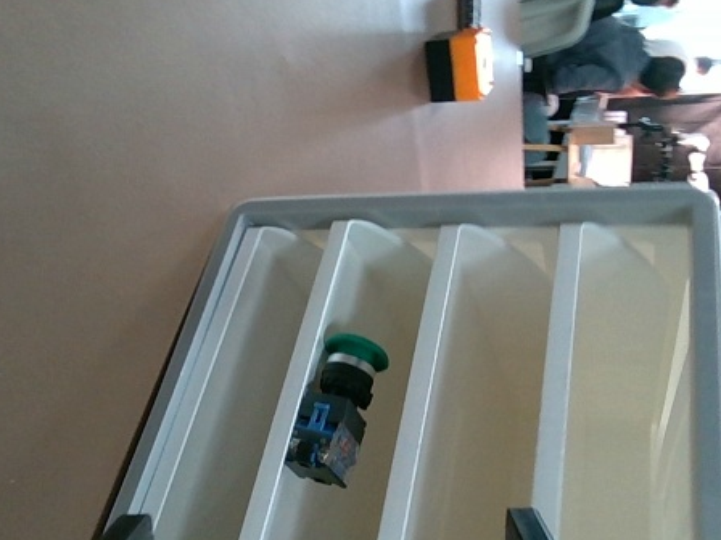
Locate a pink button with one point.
Not visible.
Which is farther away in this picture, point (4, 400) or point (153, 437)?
Point (153, 437).
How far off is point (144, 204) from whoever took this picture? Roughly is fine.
Around 14 inches.
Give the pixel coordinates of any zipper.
Zipper not found.
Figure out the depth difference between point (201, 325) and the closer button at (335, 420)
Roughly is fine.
Around 2 inches.
